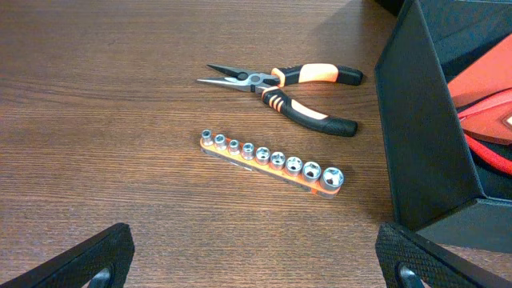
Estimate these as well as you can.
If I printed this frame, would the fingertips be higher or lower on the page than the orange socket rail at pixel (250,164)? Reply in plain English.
In the frame, the fingertips appear lower than the orange socket rail at pixel (250,164).
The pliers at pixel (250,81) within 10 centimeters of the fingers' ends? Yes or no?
no
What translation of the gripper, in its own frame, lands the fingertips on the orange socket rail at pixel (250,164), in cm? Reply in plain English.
The hand-frame displacement from the fingertips to the orange socket rail at pixel (250,164) is 0.5 centimeters to the left, 3.7 centimeters down and 11.4 centimeters forward.
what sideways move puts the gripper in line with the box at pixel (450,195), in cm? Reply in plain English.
Taken left-right from the claw, the box at pixel (450,195) is located 10.4 centimeters to the right.
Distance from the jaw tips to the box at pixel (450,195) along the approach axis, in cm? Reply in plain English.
Moving straight along its axis, the tool tip reaches the level of the box at pixel (450,195) after 4.1 centimeters.
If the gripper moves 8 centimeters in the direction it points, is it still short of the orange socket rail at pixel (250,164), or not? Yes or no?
yes
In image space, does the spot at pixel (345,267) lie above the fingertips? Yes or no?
No.
